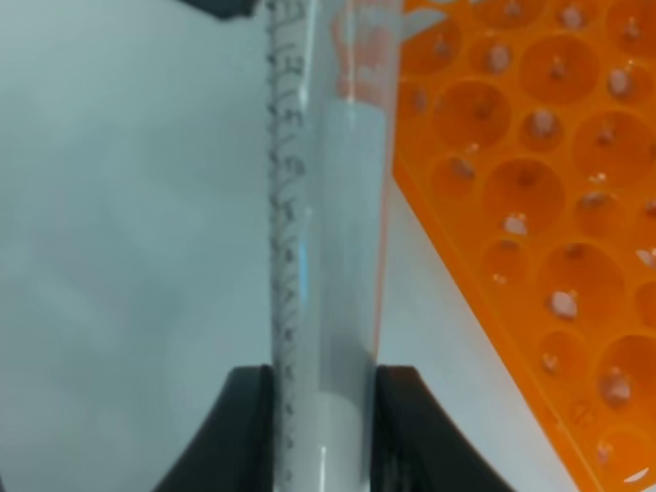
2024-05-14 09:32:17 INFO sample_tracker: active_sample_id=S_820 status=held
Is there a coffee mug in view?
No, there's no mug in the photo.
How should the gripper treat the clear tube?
Hold it with a gentle, steady grip and keep it from knocking into anything, since it may be fragile.
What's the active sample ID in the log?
S_820
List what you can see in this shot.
A clear tube with graduated markings, dark gripper fingers, an orange panel with round holes or dimples, and a pale work surface.
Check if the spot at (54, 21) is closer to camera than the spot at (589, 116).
No.
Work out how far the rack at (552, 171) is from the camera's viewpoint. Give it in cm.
29cm.
